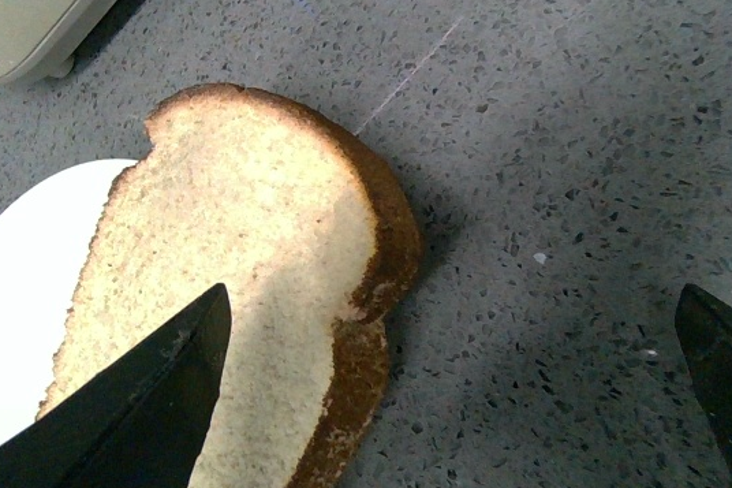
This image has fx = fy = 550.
Give me the fingertip distance to the bread at pixel <235, 253>. (in centimetres)
=> 5.7 centimetres.
Give me the fingertip distance to the plate at pixel <15, 308>. (in centimetres)
=> 19.5 centimetres.
